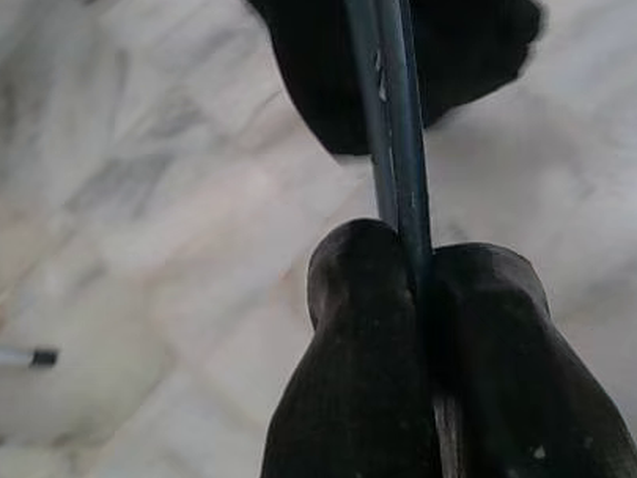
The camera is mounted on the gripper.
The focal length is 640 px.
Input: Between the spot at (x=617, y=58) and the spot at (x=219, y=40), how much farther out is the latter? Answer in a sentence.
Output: The additional distance from the camera to the spot at (x=219, y=40), beyond the spot at (x=617, y=58), is 205 mm.
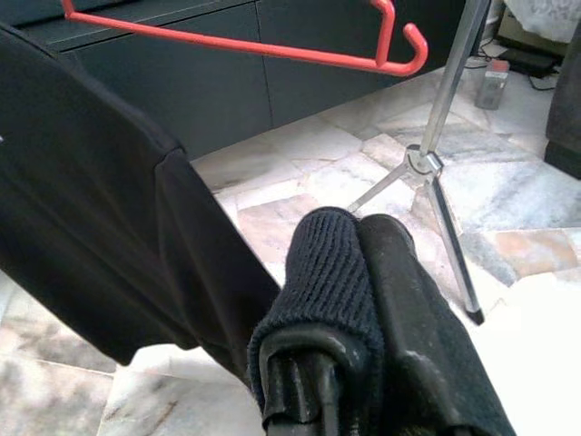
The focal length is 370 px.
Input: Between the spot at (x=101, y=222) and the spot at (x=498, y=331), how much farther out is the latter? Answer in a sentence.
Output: The additional distance from the camera to the spot at (x=498, y=331), beyond the spot at (x=101, y=222), is 505 mm.
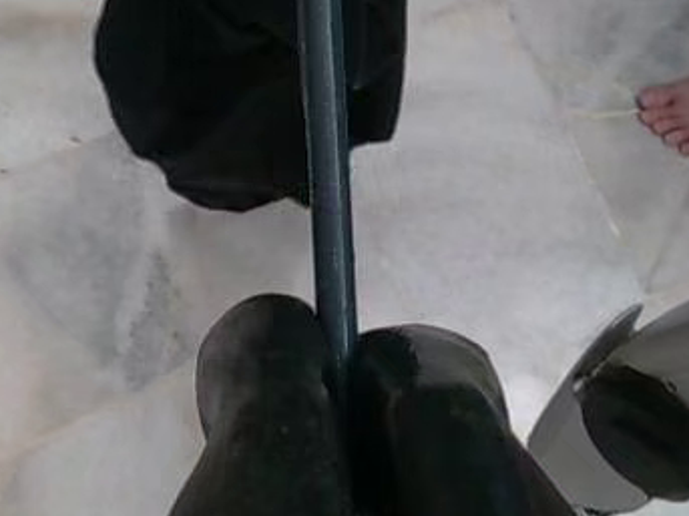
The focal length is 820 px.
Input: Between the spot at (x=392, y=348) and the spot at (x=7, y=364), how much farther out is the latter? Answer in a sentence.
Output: The additional distance from the camera to the spot at (x=7, y=364), beyond the spot at (x=392, y=348), is 643 mm.
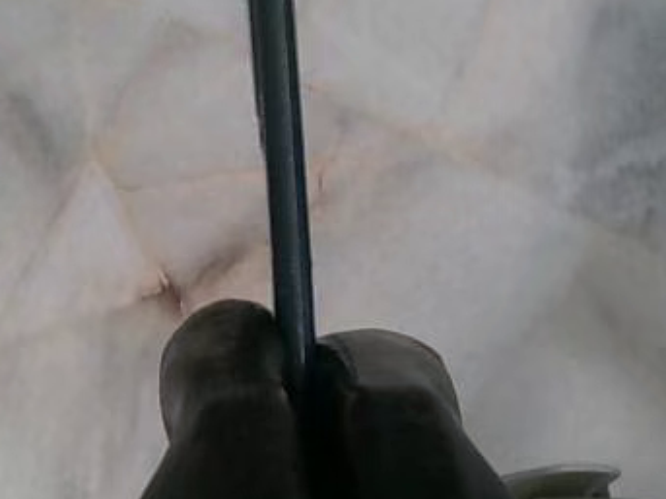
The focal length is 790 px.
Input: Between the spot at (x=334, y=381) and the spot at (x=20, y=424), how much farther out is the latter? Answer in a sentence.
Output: The additional distance from the camera to the spot at (x=20, y=424), beyond the spot at (x=334, y=381), is 574 mm.
